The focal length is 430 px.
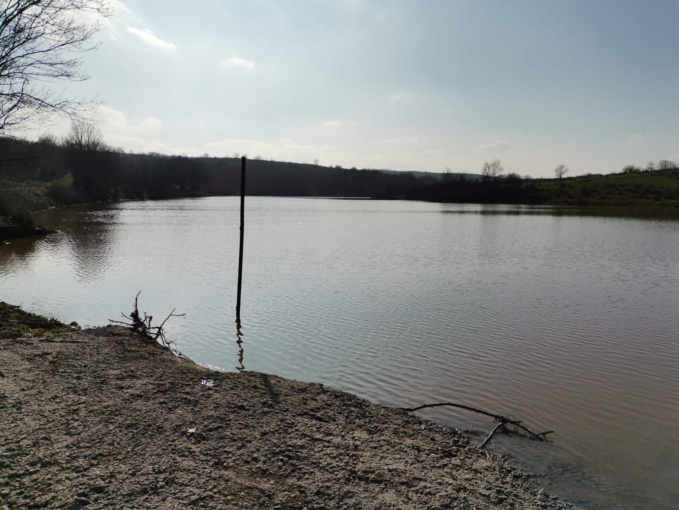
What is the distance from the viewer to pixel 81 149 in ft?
216

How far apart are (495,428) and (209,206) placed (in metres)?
65.7

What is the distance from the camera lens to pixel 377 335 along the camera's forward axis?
8.94 metres

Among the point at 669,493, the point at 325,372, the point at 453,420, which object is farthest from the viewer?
the point at 325,372

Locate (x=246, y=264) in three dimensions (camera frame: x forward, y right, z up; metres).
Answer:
(17.34, -3.73, -0.38)

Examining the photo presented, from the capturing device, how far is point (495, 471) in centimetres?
417

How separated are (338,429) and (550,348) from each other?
5.43 meters

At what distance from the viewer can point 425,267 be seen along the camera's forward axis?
1709cm

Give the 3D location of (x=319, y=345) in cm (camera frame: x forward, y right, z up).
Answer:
(833, -39, -174)

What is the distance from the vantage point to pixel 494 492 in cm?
376

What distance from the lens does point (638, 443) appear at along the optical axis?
16.7 ft

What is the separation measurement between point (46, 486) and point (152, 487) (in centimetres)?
77

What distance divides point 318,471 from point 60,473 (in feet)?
6.76

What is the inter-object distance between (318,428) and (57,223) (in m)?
37.0

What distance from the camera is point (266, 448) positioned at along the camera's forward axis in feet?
13.5

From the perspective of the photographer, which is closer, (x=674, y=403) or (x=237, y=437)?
(x=237, y=437)

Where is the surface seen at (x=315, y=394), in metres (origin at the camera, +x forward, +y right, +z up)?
(5.61, -0.32, -1.81)

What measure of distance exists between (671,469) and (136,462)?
5.37 m

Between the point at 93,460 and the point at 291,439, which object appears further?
the point at 291,439

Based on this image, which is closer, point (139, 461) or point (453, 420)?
point (139, 461)

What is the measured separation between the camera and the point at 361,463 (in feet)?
13.1

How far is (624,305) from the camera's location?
37.8ft

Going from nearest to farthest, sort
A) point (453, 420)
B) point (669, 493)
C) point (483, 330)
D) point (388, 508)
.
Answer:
point (388, 508) → point (669, 493) → point (453, 420) → point (483, 330)
